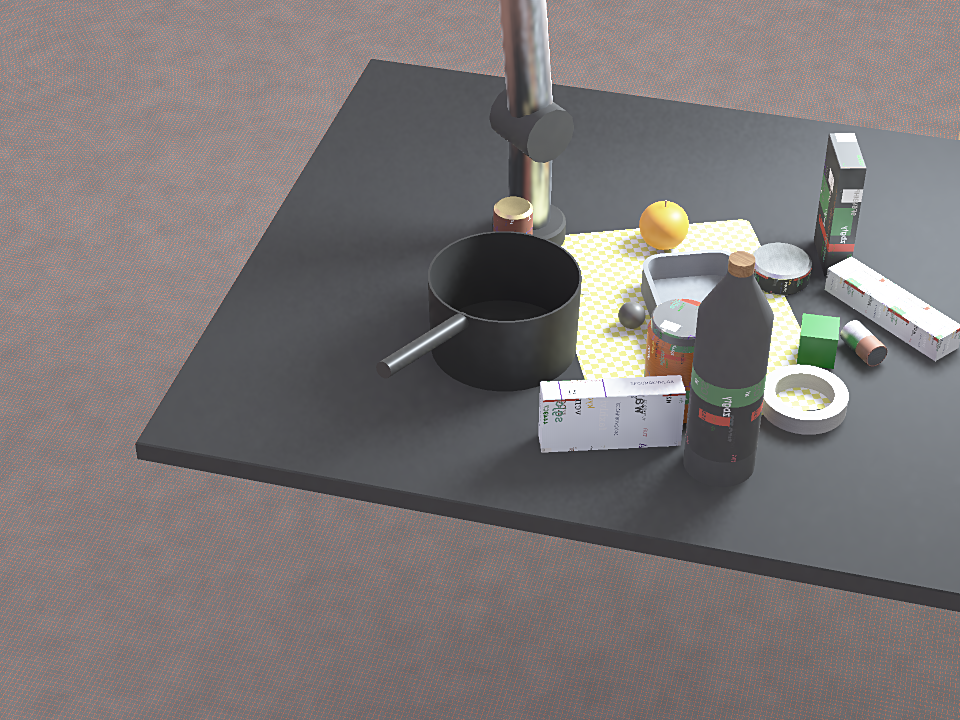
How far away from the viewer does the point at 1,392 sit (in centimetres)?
374.4

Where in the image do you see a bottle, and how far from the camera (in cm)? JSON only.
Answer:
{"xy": [728, 377], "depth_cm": 219.8}

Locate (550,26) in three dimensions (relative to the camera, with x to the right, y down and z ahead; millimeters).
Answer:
(183, -867, 4914)

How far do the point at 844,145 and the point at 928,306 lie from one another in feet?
0.814

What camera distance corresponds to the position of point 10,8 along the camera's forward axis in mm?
4971

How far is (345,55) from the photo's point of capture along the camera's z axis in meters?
4.790

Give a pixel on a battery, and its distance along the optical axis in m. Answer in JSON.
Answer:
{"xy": [863, 343], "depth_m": 2.481}

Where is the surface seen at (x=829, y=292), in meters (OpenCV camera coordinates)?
(0.483, -0.093, 2.614)

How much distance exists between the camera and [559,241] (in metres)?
2.680

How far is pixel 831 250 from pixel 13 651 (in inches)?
61.03

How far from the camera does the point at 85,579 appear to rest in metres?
3.344

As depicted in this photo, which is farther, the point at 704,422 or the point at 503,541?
the point at 503,541

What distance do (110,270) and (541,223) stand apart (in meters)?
1.653

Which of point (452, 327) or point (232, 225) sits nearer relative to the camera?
point (452, 327)

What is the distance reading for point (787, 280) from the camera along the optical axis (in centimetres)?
258.9

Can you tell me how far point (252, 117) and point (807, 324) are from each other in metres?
2.356

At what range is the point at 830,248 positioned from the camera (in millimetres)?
2615

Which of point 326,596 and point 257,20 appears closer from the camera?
point 326,596

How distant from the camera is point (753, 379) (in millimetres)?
2208
